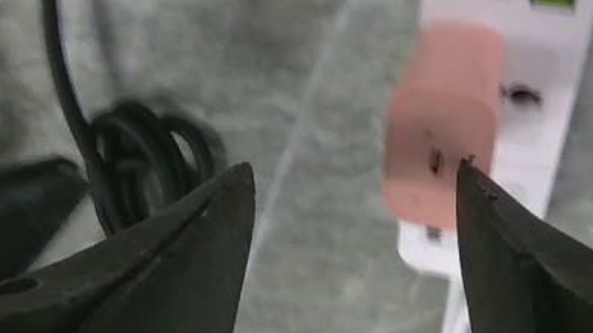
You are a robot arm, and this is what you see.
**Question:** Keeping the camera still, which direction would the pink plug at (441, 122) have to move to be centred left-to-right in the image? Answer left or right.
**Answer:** left

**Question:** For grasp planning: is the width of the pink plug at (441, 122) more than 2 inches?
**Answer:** no

